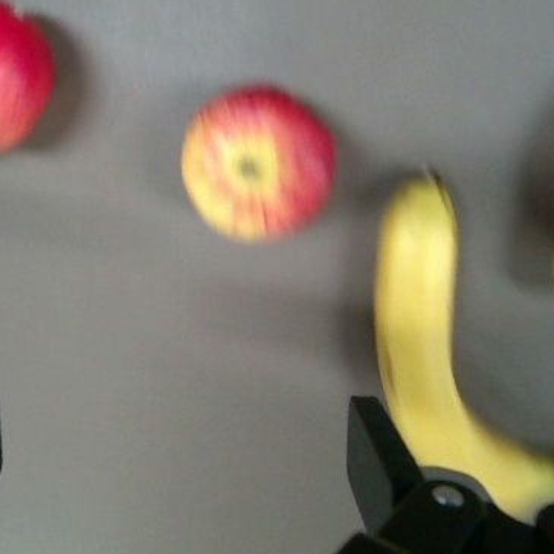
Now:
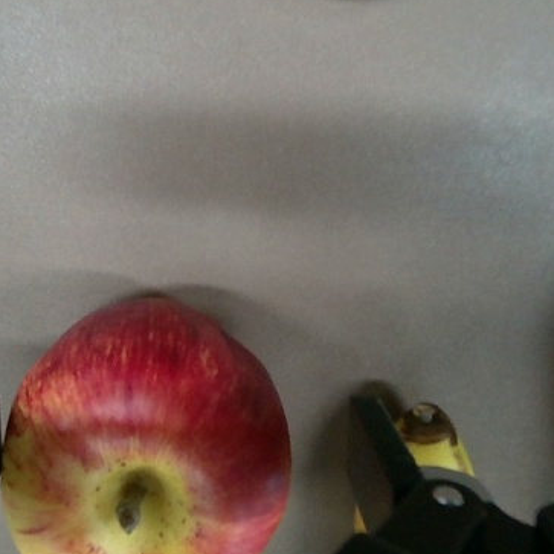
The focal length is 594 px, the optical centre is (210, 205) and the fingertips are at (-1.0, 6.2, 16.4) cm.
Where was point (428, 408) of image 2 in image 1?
[430, 170]
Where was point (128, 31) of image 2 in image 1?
out of view
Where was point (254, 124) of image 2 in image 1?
out of view
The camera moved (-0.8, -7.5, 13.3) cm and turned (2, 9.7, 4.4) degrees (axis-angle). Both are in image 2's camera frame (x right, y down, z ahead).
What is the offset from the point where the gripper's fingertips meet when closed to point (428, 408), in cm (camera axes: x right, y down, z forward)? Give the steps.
Match in image 1: (430, 170)
Lens distortion: small
Corrected for the turn = (430, 170) rotated by (-2, -9.7, -4.4) degrees = (319, 180)
Shift in y = 180 − 408 = -228 px
Pixels from centre = 180 − 205 = -25 px
Depth = (focal length × move down − pixels from centre × move ahead) / shift = (594 × (-7.5) − (-25) × 13.3) / (-228) = (-4455 − (-332.5)) / (-228) = -4122.5 / (-228) = 18.1 cm
Right of the camera = (x − centre x) × depth / focal length = (428 − 210) × 18.1 / 594 = 6.6 cm
Down from the camera = (y − centre y) × depth / focal length = (408 − 205) × 18.1 / 594 = 6.2 cm
Offset = (right, down, depth) − fingertips = (6.6, 6.2, 18.1) − (-1.0, 6.2, 16.4) = (7.6, 0.0, 1.7) cm
Between the fingers? no
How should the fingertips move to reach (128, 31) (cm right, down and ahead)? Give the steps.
Match in image 1: out of view, so can't triangulate
Depth ≈ 17.7 cm
Right of the camera = (x − centre x) × depth / focal length = (128 − 210) × 17.7 / 594 = -2.4 cm
Down from the camera = (y − centre y) × depth / focal length = (31 − 205) × 17.7 / 594 = -5.2 cm
Offset = (right, down, depth) − fingertips = (-2.4, -5.2, 17.7) − (-1.0, 6.2, 16.4) = (-1.4, -11.4, 1.3) cm
Between the fingers? no
